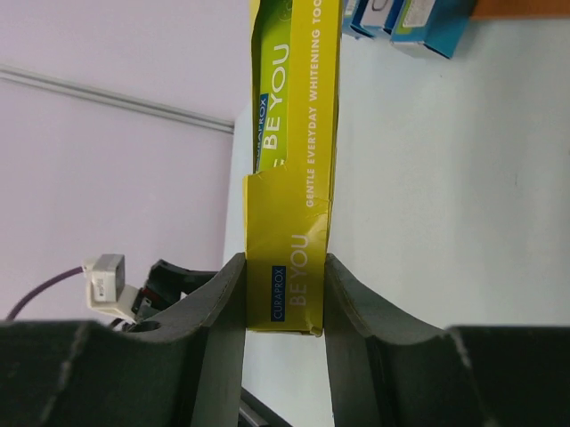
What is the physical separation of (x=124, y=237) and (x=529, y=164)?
902 millimetres

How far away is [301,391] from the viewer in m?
0.51

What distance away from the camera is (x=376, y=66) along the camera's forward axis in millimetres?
444

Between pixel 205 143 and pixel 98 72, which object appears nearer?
pixel 98 72

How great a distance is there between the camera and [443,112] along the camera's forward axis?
0.34 m

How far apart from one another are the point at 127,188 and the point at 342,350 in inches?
38.03

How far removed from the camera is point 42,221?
0.83m

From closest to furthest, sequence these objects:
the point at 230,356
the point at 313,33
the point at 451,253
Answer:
the point at 230,356, the point at 313,33, the point at 451,253

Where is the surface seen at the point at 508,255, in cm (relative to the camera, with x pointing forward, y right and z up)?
(25.8, 16.4, -3.0)

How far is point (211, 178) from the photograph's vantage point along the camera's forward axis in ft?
3.43

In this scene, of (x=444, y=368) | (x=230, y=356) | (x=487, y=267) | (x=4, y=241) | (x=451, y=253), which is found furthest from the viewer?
(x=4, y=241)

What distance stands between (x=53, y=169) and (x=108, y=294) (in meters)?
0.66

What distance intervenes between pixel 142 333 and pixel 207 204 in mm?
980

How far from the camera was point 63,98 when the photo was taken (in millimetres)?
887

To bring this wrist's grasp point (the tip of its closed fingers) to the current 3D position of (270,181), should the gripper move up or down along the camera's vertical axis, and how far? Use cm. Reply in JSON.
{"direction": "up", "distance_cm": 2.9}

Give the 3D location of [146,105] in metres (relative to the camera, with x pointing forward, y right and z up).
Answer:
(0.967, -0.398, 0.310)

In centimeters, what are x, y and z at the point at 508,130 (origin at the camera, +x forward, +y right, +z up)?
(27.1, 17.3, 6.8)

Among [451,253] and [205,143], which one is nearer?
[451,253]

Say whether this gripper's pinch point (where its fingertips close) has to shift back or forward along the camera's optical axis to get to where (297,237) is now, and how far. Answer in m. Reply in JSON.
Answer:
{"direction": "back", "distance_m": 0.024}

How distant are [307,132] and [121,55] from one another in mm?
821

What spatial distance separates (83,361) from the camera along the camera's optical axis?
3.3 cm

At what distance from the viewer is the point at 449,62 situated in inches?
13.20

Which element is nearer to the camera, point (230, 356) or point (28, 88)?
point (230, 356)

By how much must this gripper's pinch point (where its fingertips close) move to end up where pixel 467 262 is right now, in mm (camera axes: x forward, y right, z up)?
(139, 150, -22)

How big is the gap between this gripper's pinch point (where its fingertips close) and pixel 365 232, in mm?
284

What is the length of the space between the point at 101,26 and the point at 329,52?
756mm

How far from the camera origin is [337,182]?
0.49m
